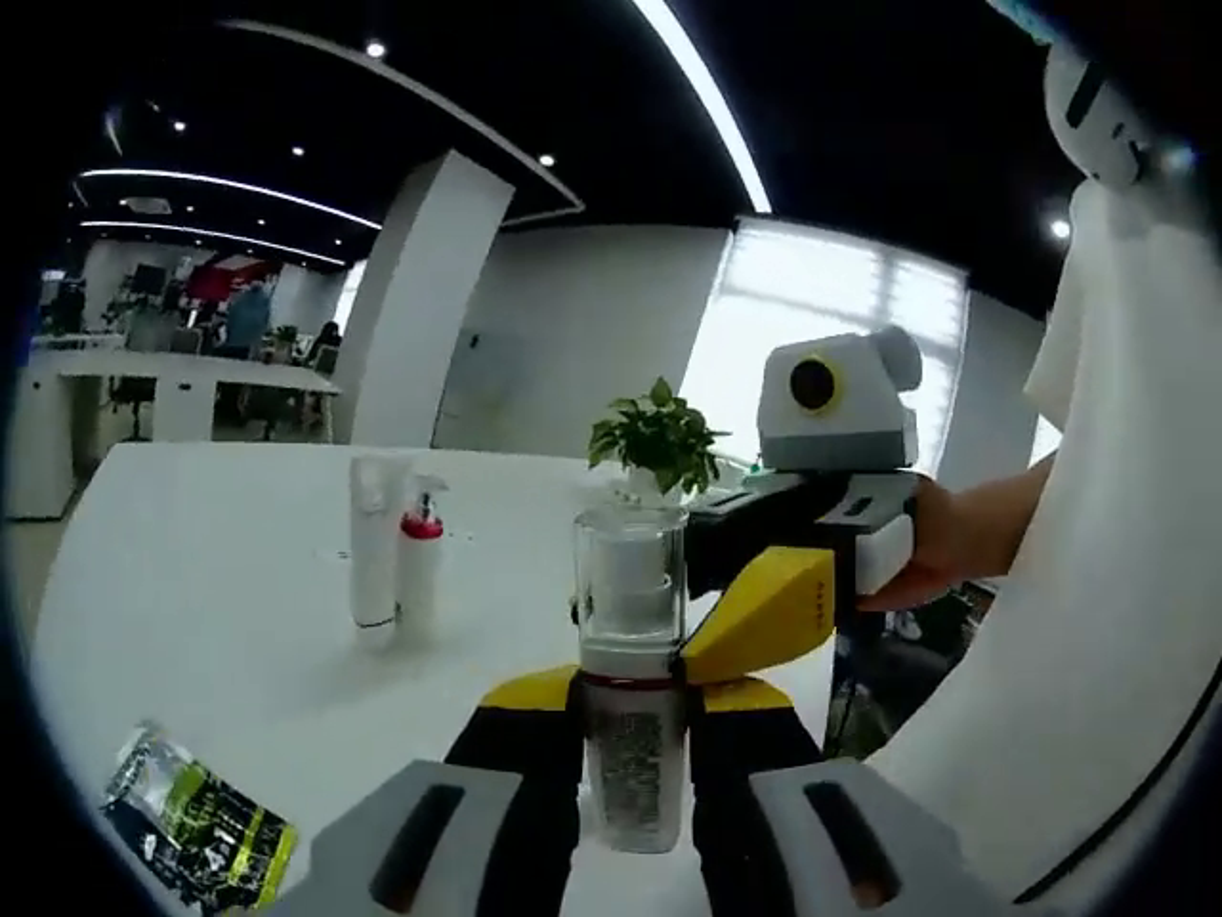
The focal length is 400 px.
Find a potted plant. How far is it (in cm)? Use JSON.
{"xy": [659, 438], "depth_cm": 106.6}
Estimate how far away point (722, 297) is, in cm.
247.1
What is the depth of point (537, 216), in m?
2.922
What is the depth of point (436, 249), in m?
2.111
